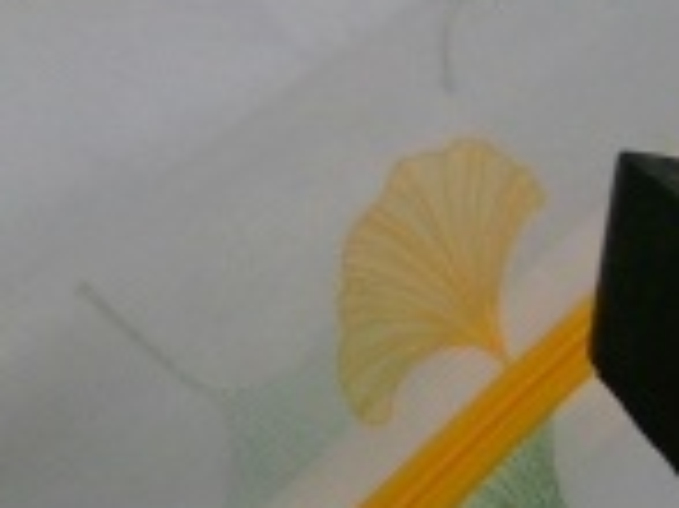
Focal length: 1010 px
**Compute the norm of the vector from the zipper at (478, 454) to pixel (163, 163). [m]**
0.074

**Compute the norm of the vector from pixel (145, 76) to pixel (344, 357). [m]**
0.063

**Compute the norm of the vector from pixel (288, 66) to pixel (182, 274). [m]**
0.048

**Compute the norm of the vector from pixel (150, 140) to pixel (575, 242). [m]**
0.083

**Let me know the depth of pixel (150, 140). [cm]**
17.8

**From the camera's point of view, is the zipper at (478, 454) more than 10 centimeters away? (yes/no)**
Yes

